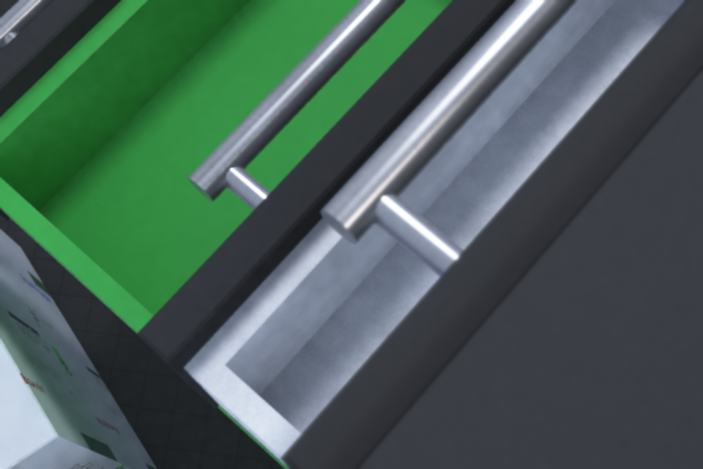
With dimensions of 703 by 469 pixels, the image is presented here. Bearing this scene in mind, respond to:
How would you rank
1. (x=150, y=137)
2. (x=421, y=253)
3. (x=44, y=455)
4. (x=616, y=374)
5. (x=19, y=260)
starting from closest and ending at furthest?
(x=616, y=374) → (x=421, y=253) → (x=44, y=455) → (x=150, y=137) → (x=19, y=260)

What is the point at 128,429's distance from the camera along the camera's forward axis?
62.8 cm

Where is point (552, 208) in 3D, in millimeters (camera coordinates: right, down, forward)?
(37, -5, 201)

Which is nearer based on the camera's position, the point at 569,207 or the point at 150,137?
the point at 569,207

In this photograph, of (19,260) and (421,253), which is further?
(19,260)

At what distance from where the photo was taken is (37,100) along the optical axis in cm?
42.8

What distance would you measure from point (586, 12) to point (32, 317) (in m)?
0.319

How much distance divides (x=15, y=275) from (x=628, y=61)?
34.6cm

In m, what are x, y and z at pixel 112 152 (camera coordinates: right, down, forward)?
(-0.107, -0.036, 0.492)

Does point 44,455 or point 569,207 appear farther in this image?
point 44,455

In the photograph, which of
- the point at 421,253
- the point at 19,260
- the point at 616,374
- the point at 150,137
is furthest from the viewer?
the point at 19,260

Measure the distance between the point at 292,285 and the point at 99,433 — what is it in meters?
0.251

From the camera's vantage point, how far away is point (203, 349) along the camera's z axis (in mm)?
304

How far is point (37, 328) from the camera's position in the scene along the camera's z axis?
0.545m

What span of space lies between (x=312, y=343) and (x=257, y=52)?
0.598 feet

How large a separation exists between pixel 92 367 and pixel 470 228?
1.112 feet

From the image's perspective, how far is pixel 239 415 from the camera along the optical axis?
0.298 m

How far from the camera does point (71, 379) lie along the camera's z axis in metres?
0.546

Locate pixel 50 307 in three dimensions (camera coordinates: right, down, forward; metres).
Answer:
(-0.174, 0.042, 0.639)

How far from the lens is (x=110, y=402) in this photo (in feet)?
2.048

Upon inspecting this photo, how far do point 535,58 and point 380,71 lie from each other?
0.147m

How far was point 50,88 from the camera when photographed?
1.409ft

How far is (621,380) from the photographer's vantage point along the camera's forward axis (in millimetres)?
184
